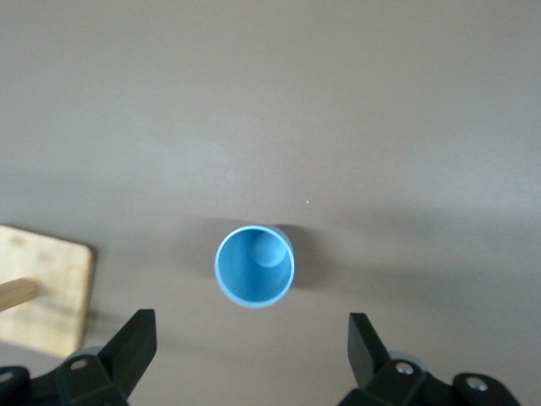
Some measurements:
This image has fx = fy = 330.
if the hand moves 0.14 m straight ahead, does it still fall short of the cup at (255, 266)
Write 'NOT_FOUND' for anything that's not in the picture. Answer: yep
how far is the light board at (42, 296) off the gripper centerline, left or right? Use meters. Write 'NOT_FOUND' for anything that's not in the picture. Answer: left: 0.310 m
